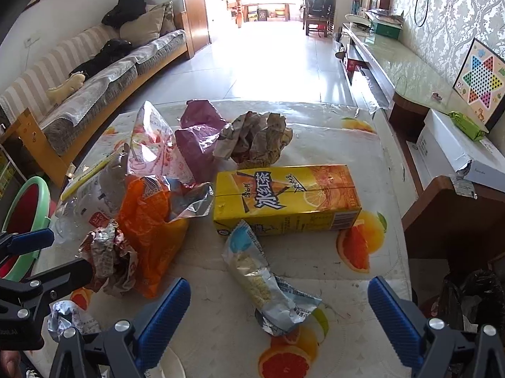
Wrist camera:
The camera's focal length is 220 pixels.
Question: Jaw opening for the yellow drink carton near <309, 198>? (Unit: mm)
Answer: Around 62 mm across.

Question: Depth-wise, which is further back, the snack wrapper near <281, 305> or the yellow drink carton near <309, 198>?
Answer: The yellow drink carton is more distant.

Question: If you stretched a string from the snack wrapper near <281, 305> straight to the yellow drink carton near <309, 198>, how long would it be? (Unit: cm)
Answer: ~9.3 cm

